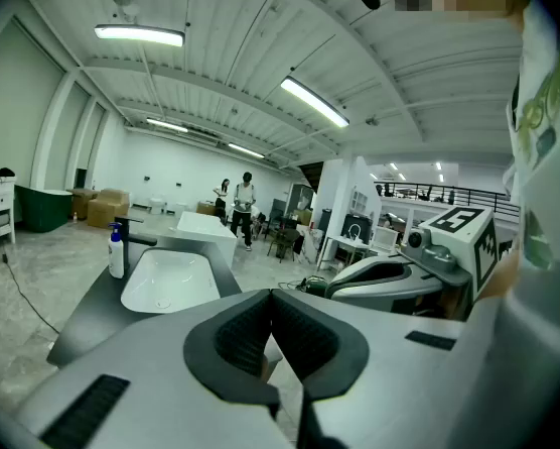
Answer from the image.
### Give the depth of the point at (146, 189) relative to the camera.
383.0 cm, roughly.

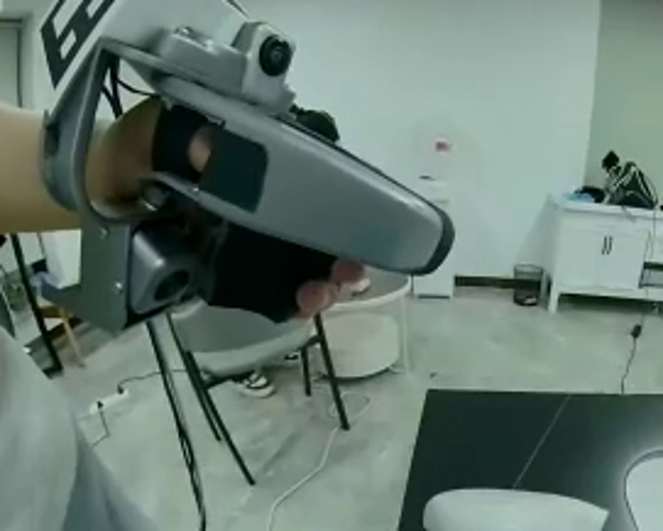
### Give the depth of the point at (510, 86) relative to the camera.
243.9 cm, roughly.

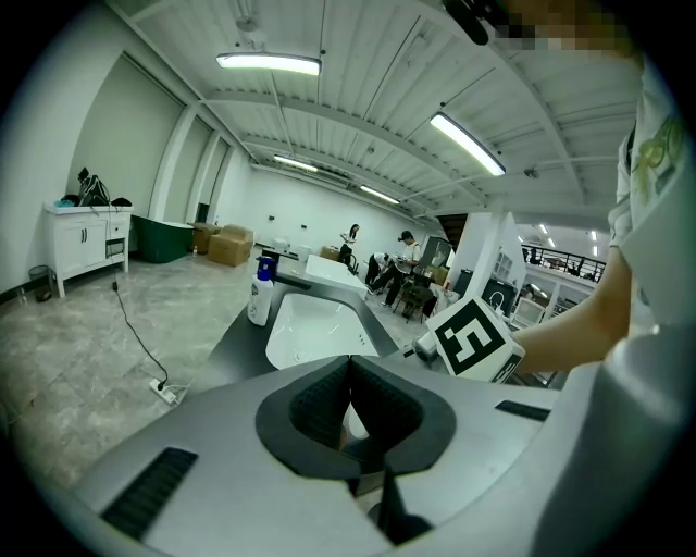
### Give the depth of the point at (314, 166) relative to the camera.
410.7 cm, roughly.

